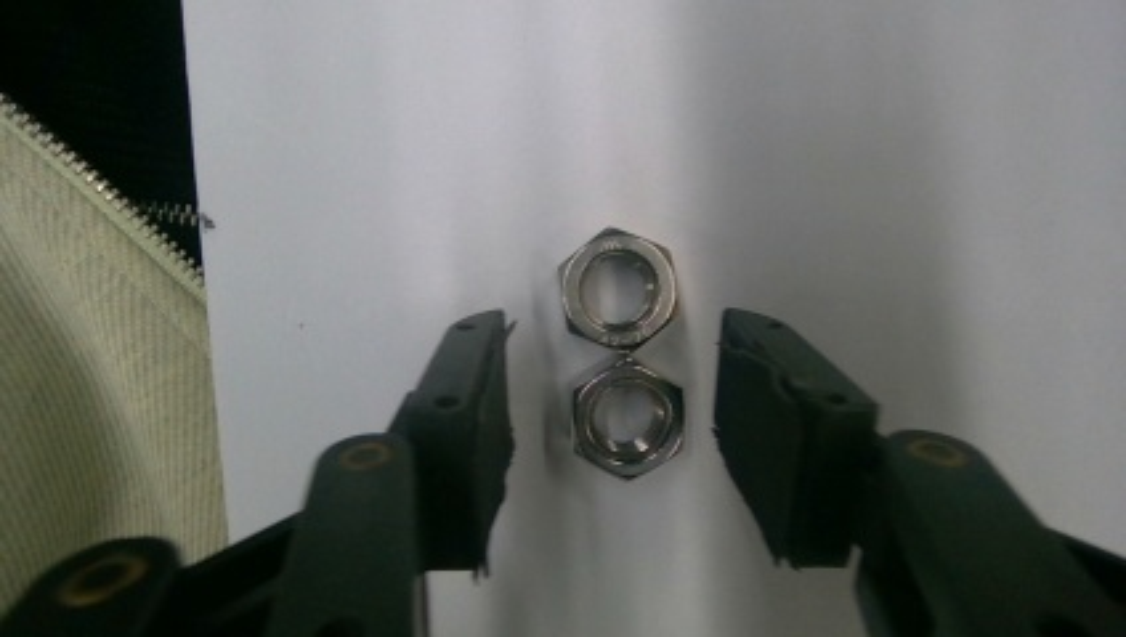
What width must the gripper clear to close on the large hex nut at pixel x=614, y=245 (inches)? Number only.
0.8

